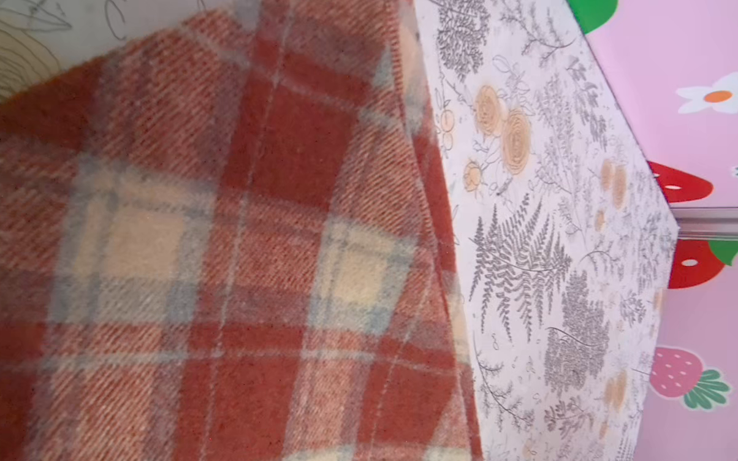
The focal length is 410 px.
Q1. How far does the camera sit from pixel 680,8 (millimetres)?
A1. Approx. 388 millimetres

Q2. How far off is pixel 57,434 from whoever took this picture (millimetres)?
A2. Approx. 98 millimetres

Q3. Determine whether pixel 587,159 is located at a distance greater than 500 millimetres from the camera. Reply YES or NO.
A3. NO

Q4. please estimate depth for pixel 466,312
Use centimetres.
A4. Approx. 27.1 centimetres

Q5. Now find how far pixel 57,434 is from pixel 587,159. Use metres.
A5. Approx. 0.415 metres

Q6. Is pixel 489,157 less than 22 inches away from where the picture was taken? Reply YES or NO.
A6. YES

